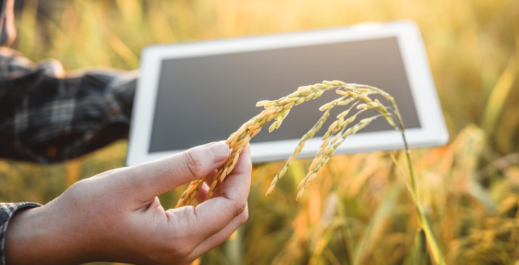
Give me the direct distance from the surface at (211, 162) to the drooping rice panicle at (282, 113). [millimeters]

64 millimeters

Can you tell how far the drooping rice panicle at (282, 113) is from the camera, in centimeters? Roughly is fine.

23 centimeters

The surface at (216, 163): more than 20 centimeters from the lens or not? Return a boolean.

true

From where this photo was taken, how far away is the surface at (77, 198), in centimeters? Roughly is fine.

26 centimeters

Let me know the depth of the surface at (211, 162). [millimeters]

254 millimeters

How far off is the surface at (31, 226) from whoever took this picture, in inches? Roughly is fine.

10 inches

